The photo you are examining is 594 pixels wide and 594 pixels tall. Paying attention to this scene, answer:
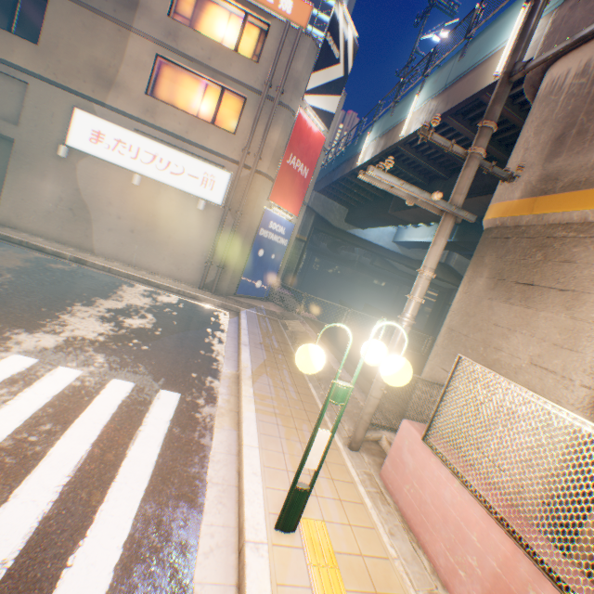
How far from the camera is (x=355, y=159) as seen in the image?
19.0m

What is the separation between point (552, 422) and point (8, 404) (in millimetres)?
6933

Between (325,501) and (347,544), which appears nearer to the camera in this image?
(347,544)

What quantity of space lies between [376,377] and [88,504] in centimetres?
391

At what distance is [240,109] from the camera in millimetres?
13102

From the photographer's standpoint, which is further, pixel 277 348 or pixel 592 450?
pixel 277 348

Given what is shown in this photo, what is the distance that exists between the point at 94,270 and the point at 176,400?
8.38m

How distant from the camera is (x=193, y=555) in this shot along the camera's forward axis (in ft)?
8.95

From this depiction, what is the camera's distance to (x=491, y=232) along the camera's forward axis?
19.4ft

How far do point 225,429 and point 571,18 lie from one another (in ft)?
31.6

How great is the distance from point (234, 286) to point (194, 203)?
4038 mm

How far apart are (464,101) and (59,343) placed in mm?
12768

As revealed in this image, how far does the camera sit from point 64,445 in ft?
11.0

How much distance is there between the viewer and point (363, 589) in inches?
109

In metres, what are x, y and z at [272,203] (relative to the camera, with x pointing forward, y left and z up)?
(14.63, 1.21, 4.60)

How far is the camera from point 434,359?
20.5ft

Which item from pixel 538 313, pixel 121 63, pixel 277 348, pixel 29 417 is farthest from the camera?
pixel 121 63

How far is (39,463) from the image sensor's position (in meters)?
3.05

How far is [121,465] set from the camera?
3369mm

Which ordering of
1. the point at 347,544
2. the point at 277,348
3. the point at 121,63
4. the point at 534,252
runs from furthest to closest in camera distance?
the point at 121,63 > the point at 277,348 > the point at 534,252 > the point at 347,544

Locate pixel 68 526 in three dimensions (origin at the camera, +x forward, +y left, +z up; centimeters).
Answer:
(259, 199, -200)

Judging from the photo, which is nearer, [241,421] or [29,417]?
[29,417]

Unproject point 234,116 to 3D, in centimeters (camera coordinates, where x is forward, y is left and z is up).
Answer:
(1310, 276, 796)
